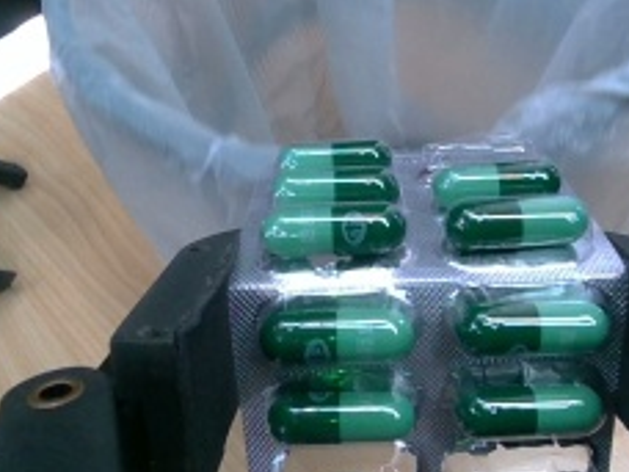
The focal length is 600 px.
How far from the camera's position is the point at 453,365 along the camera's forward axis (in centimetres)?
8.5

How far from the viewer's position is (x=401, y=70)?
36.8cm

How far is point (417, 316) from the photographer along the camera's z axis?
0.083 m

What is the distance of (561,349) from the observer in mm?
80

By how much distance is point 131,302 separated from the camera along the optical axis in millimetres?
452

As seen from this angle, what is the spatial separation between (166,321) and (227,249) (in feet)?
0.075

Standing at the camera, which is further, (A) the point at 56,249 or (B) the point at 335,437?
(A) the point at 56,249

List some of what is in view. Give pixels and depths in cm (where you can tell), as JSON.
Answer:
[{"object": "blister pack", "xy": [426, 324], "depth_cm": 8.4}, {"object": "bin", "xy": [197, 117]}]

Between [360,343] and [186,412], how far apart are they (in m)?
0.024

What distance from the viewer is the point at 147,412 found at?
6.9 centimetres

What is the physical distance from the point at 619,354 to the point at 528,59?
0.849ft

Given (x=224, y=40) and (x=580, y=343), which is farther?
(x=224, y=40)

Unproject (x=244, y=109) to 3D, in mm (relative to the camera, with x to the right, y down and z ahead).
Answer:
(-40, -73, 352)

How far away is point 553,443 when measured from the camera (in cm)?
8.5

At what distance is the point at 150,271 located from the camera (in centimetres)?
46.2

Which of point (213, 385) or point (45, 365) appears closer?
point (213, 385)

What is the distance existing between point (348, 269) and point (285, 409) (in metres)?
0.021

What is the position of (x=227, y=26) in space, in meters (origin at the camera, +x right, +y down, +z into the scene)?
(-0.045, -0.110, 0.319)
